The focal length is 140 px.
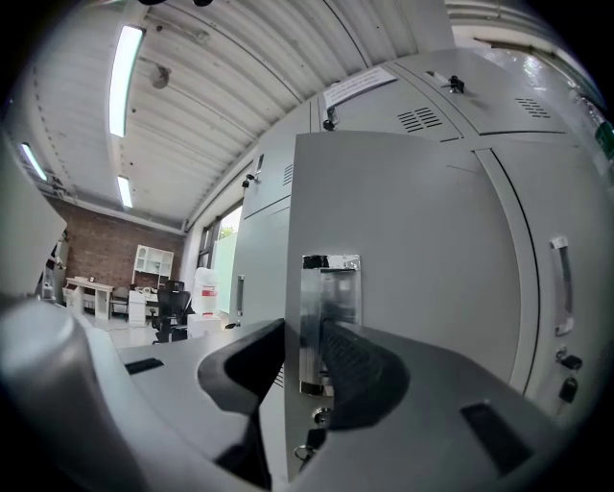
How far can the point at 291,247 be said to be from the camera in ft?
0.375

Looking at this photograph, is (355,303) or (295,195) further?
(295,195)

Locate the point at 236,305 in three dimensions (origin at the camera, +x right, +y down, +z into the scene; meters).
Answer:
(-0.188, 0.155, 0.353)

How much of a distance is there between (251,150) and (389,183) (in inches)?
73.46

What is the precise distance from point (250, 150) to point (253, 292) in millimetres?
1794

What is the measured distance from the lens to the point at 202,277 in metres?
1.217

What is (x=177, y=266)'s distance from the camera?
3.064m

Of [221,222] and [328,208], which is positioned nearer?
[328,208]

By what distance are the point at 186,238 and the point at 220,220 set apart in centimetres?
155.6

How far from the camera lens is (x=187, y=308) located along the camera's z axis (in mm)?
1689

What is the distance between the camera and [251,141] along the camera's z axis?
152.3 cm

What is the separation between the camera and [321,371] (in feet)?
0.309

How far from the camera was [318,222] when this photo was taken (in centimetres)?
11.7

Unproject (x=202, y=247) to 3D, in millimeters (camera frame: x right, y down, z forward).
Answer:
(-2496, 1, 3061)

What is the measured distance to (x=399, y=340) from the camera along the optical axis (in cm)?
6.0

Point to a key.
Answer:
[309, 448]

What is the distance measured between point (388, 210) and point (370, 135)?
0.096m

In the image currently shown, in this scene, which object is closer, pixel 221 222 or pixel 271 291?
pixel 271 291

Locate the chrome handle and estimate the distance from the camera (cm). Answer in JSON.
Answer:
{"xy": [329, 288], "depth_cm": 10.5}
